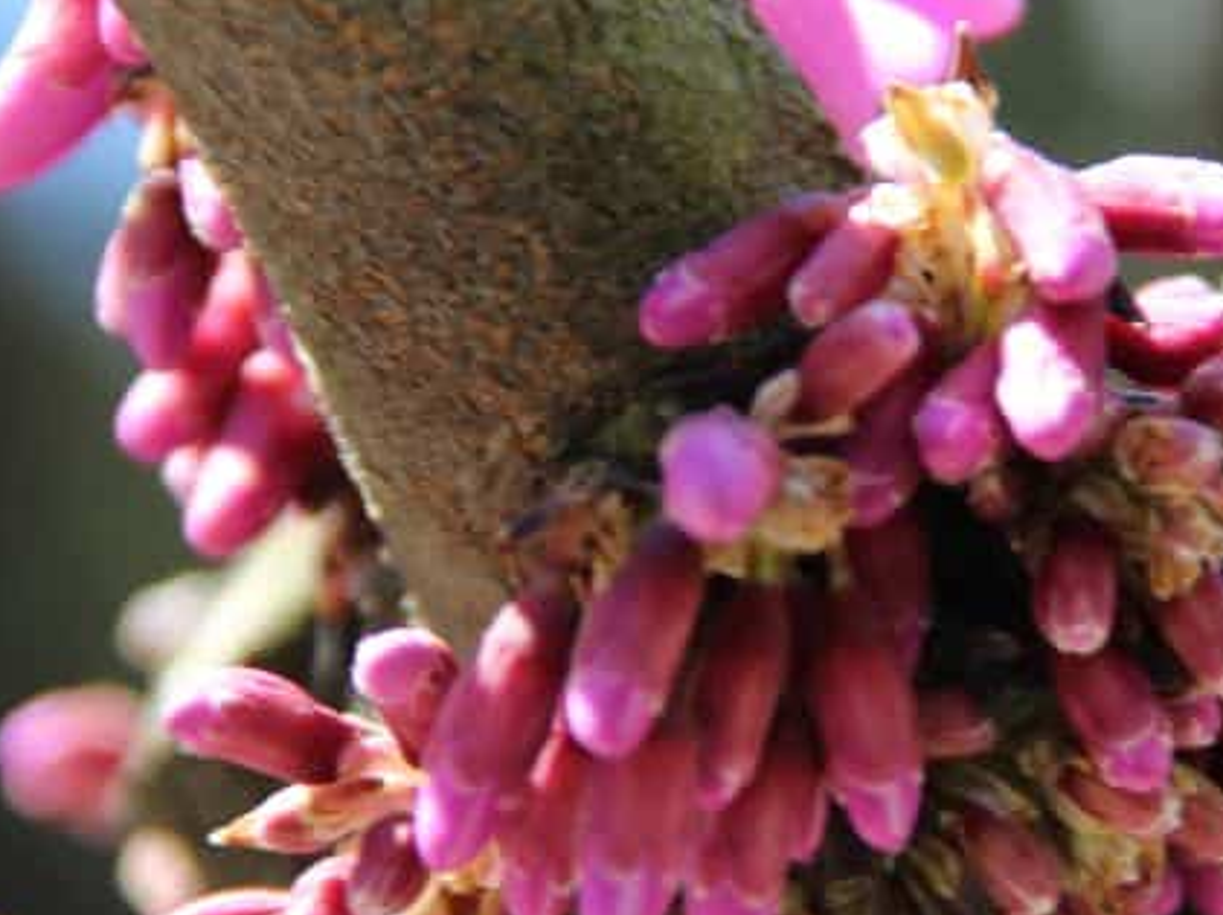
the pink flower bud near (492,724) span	0.5 inches
